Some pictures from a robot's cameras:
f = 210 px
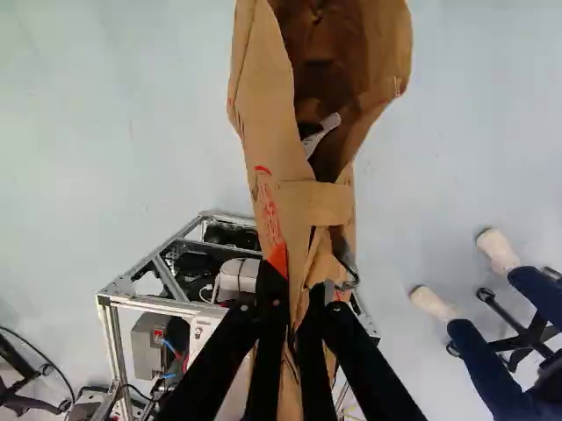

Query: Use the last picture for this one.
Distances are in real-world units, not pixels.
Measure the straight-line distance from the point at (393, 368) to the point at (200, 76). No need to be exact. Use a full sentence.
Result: The 3D distance between the point at (393, 368) and the point at (200, 76) comes to 177 centimetres.
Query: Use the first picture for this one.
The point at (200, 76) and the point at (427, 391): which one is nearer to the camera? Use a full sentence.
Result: Measured from the camera, the closer of the point at (200, 76) and the point at (427, 391) is the point at (200, 76).
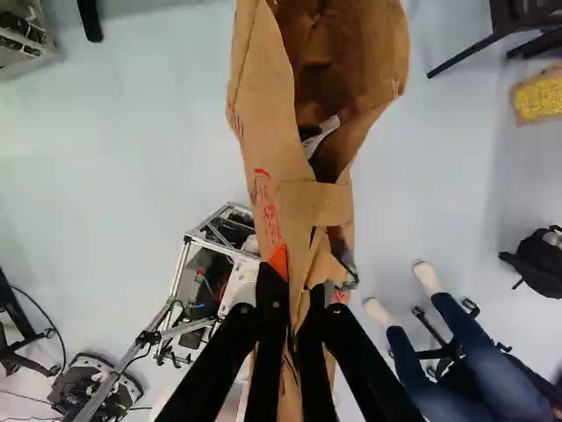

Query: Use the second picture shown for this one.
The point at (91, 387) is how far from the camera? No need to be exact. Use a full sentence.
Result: The distance between the lens and the point at (91, 387) is 139 centimetres.
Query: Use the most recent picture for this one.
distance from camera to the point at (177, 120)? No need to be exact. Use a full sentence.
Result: Measured from the camera, the point at (177, 120) is 108 centimetres away.
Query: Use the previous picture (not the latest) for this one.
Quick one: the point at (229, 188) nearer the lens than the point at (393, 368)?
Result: Yep
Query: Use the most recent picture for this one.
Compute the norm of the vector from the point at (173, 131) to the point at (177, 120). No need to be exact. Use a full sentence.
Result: In the real scene, the point at (173, 131) and the point at (177, 120) are separated by 6 centimetres, point to point.
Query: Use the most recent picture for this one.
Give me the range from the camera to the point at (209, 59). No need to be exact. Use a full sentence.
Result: The range from the camera to the point at (209, 59) is 101 centimetres.
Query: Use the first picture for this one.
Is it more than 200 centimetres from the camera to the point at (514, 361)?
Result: Nope
